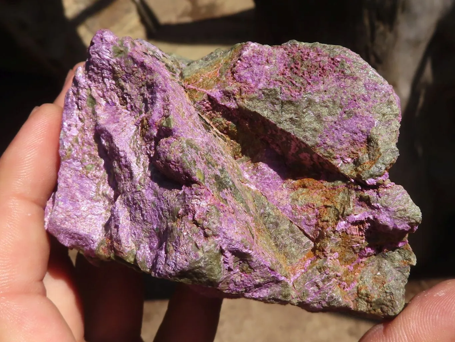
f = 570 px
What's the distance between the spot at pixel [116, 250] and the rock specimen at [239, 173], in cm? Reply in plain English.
distance from the spot at pixel [116, 250] to the rock specimen at [239, 173] is roughly 4.0cm
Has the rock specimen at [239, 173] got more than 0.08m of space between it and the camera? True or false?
True.
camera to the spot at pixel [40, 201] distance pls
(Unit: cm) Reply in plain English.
The range from the camera to the spot at pixel [40, 201] is 17.6cm.
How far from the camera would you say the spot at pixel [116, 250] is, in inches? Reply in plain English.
From where the picture was taken, the spot at pixel [116, 250] is about 5.9in away.
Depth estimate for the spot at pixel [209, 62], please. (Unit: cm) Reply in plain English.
The distance between the lens and the spot at pixel [209, 62] is 16.5cm.
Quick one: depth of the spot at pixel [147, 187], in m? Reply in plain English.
The spot at pixel [147, 187] is at a depth of 0.148m.
